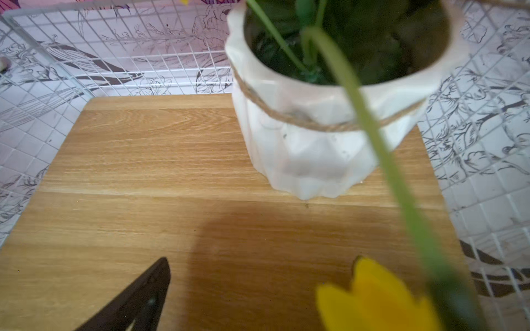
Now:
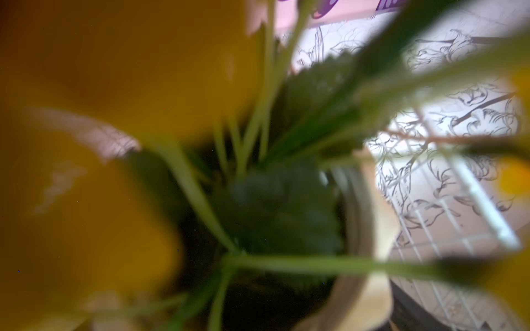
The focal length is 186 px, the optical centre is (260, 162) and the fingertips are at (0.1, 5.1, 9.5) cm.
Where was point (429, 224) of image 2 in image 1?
[490, 173]
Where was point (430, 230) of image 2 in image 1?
[490, 178]
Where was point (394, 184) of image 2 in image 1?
[458, 134]
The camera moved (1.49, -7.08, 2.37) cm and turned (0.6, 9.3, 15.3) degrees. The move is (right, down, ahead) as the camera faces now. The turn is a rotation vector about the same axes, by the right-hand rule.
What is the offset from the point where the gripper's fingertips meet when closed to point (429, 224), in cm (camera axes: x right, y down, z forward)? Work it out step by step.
In image 1: (490, 173)
Lens distortion: small
With the camera's turn undone = (490, 173) rotated by (-0.6, -9.3, -15.3) degrees = (422, 125)
Disparity in y = 125 − 224 = -99 px
Pixels from centre = 125 − 162 = -37 px
Depth = (focal length × move down − pixels from centre × move ahead) / disparity = (186 × (-7.08) − (-37) × 2.37) / (-99) = (-1316.88 − (-87.69)) / (-99) = -1229.19 / (-99) = 12.4 cm
Right of the camera ≈ 11.3 cm
Down from the camera ≈ 3.9 cm
Offset = (right, down, depth) − fingertips = (11.3, 3.9, 12.4) − (0.1, 5.1, 9.5) = (11.2, -1.2, 2.9) cm
Is that point where the fingertips would close? no
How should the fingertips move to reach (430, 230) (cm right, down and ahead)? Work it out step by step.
In image 1: (490, 178)
Lens distortion: small
With the camera's turn undone = (490, 178) rotated by (-0.6, -9.3, -15.3) degrees = (423, 129)
Disparity in y = 129 − 230 = -101 px
Pixels from centre = 129 − 162 = -33 px
Depth = (focal length × move down − pixels from centre × move ahead) / disparity = (186 × (-7.08) − (-33) × 2.37) / (-101) = (-1316.88 − (-78.21)) / (-101) = -1238.67 / (-101) = 12.3 cm
Right of the camera ≈ 11.2 cm
Down from the camera ≈ 4.2 cm
Offset = (right, down, depth) − fingertips = (11.2, 4.2, 12.3) − (0.1, 5.1, 9.5) = (11.1, -0.9, 2.8) cm
Is that point where the fingertips would close? no
